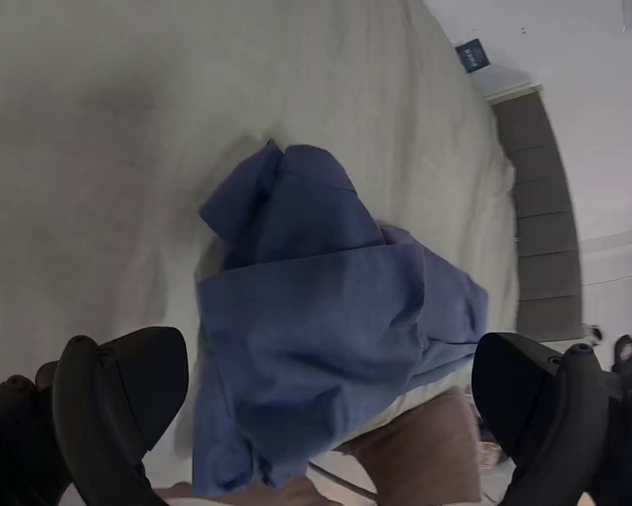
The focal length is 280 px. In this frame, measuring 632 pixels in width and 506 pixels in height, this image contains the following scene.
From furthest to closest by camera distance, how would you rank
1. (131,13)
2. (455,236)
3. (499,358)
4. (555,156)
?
(555,156), (455,236), (131,13), (499,358)

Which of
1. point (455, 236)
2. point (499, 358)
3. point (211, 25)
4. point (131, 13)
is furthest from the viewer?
point (455, 236)

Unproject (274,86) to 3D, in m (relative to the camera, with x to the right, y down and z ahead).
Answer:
(-0.031, -0.114, 0.168)

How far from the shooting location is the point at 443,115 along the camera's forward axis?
17.57 inches

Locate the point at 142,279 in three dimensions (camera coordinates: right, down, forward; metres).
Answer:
(-0.081, 0.015, 0.115)

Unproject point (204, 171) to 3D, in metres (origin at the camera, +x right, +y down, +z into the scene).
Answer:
(-0.060, -0.042, 0.137)

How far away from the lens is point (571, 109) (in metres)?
0.989

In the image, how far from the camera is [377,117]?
0.264 meters

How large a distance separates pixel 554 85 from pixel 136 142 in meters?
1.712

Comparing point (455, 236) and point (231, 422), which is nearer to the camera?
point (231, 422)

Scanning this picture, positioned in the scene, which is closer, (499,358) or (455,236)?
(499,358)

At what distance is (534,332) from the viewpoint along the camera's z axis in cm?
78.0

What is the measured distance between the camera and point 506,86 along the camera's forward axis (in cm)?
101.0

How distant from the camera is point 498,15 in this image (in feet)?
2.133

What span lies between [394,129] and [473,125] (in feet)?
1.874

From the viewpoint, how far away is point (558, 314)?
2.402 feet

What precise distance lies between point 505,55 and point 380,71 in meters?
1.158

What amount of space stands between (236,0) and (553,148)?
4.169 ft

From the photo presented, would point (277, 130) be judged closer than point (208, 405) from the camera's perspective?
No

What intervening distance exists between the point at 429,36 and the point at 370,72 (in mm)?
445

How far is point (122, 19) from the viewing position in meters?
0.090

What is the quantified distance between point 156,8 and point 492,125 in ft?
4.182

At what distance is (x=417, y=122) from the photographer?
1.128 feet
